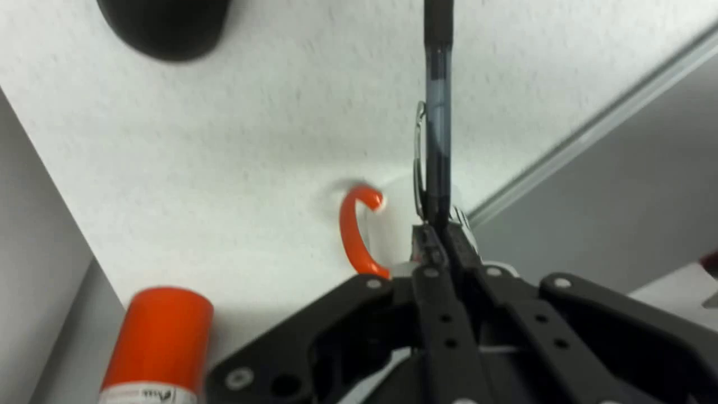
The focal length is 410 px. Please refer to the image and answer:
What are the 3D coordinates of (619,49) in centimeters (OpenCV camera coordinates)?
(16.3, -9.8, 26.0)

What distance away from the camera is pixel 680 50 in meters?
0.263

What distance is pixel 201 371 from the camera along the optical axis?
40.0cm

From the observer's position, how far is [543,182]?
322mm

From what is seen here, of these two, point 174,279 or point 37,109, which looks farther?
point 174,279

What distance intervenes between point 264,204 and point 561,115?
0.236 meters

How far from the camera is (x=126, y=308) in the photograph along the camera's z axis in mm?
438

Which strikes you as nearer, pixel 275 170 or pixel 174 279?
pixel 275 170

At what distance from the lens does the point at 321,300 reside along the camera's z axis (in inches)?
4.44

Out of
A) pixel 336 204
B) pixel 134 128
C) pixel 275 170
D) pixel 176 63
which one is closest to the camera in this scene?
pixel 176 63

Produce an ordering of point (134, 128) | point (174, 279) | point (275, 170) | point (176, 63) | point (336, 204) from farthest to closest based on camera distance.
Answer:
point (174, 279), point (336, 204), point (275, 170), point (134, 128), point (176, 63)

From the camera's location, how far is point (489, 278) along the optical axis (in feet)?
0.410

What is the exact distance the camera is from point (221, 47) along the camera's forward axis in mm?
242

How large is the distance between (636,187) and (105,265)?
1.528 feet

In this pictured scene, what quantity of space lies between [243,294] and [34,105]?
0.813 ft

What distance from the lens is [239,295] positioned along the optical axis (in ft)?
1.426

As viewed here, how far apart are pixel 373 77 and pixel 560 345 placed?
0.688 ft

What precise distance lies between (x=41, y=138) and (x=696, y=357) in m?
0.355

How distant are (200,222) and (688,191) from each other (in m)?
0.405

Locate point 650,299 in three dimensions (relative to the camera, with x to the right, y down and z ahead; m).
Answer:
(0.337, 0.112, 0.481)

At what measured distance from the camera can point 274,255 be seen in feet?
1.279

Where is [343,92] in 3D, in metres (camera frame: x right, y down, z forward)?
(-0.012, -0.073, 0.269)
